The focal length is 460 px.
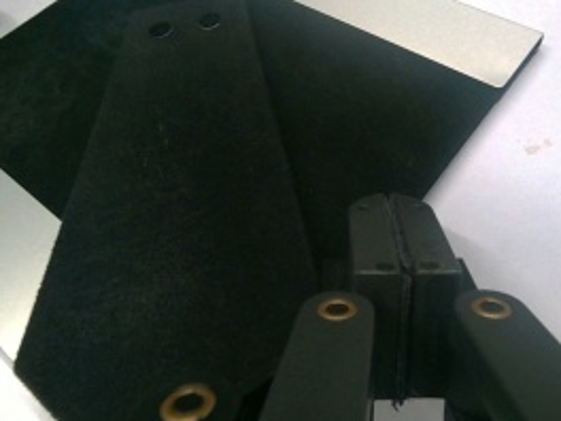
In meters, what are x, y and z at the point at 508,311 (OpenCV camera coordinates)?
(0.033, 0.015, 0.064)

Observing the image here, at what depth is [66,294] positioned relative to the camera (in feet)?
0.31

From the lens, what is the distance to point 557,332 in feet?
0.32

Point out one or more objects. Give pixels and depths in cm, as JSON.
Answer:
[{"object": "flat black tapered strap", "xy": [192, 209], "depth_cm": 9.9}, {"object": "plate", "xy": [375, 9], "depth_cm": 15.5}]

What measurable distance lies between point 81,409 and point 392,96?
3.91 inches

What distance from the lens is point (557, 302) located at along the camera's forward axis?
0.328ft

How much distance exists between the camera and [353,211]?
0.301ft

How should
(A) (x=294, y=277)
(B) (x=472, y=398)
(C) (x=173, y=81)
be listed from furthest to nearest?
(C) (x=173, y=81) > (A) (x=294, y=277) > (B) (x=472, y=398)

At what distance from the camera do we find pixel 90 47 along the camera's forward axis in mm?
168

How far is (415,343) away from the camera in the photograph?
0.241 ft

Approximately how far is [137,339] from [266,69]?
0.291 ft

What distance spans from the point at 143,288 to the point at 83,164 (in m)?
0.04

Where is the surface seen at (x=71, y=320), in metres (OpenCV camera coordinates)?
(-0.038, 0.020, 0.090)

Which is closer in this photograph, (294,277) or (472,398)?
(472,398)

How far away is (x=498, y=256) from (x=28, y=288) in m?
0.12

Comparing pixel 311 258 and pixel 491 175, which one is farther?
pixel 491 175

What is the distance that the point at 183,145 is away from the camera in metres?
0.11

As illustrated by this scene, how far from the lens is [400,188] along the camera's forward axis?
10.2cm
